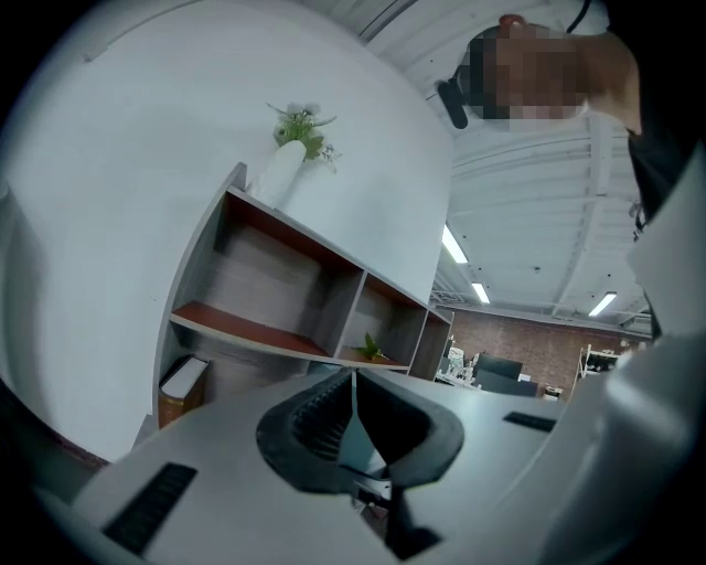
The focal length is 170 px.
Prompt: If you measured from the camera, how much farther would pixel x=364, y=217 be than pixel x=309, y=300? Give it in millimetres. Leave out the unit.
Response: 103

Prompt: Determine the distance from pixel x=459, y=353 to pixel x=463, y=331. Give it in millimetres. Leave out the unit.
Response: 1794

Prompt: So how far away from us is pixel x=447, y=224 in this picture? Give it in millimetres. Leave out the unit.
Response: 1720

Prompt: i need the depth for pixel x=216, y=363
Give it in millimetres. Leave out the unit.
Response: 306

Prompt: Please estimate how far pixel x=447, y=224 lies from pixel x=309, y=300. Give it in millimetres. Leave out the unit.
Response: 1936

